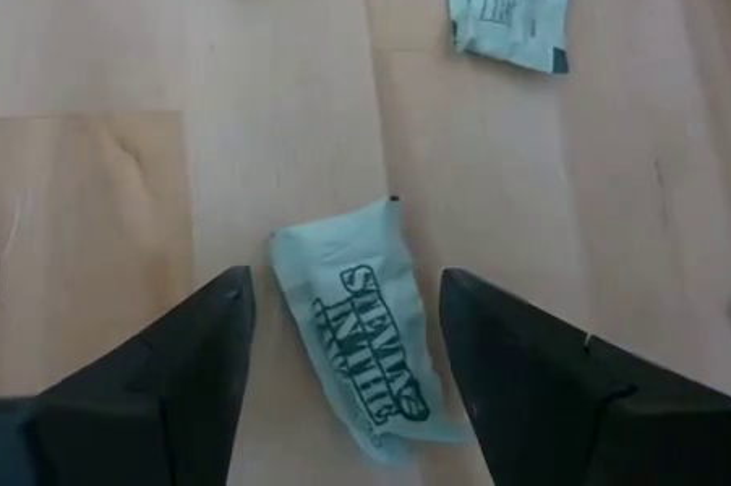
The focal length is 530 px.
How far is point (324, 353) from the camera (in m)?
0.10
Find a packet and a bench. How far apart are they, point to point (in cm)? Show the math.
Packet: pixel (360, 349), depth ≈ 10.1 cm
Bench: pixel (70, 146), depth ≈ 10.6 cm
Gap across the image ≈ 7.0 cm
Depth gap = 10.6 − 10.1 = 0.5 cm
Distance = √(gap across the image² + depth gap²) = √(7.0² + 0.5²) = 7.0 cm
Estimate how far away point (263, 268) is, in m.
0.11
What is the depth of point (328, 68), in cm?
11.8
